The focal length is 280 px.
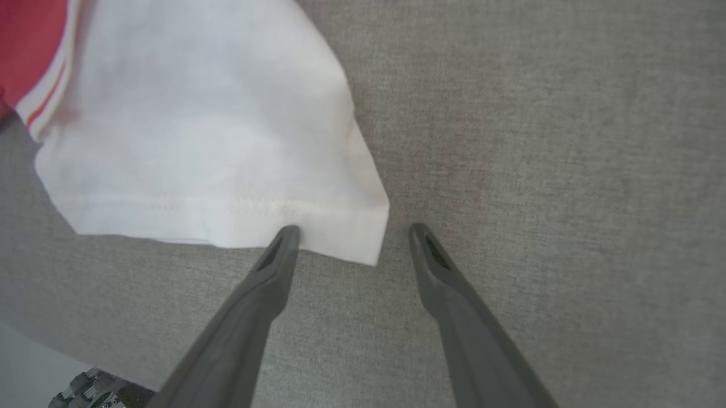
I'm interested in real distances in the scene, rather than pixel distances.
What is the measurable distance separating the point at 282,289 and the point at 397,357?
51mm

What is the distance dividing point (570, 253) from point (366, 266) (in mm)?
68

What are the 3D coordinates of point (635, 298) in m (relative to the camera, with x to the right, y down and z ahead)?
(0.088, 0.024, 0.087)

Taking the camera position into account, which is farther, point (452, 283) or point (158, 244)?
point (158, 244)

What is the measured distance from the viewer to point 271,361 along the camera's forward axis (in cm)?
11.3

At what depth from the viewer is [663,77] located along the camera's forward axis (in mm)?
81

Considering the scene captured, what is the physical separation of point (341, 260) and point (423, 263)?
3.1 centimetres

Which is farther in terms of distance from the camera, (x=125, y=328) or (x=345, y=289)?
(x=125, y=328)

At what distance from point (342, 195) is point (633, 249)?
97 millimetres

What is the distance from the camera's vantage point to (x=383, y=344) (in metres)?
0.103

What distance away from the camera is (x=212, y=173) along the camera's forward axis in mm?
103

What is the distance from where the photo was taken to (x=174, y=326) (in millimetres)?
120

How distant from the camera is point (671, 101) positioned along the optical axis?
81mm

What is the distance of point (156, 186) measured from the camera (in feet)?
0.347

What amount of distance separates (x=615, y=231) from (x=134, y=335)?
199 millimetres

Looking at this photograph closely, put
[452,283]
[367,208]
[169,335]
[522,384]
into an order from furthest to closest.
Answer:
[169,335] → [367,208] → [452,283] → [522,384]

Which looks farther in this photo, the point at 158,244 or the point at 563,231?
the point at 158,244

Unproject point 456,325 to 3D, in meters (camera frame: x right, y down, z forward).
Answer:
(0.023, 0.026, 0.070)

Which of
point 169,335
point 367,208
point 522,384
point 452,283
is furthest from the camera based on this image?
point 169,335

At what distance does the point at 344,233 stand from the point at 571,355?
0.089 meters

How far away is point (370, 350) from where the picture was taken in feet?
0.340

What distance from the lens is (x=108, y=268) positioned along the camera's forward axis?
12.3 cm

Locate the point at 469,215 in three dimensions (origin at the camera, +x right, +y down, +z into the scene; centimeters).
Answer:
(3.5, -0.3, 9.3)
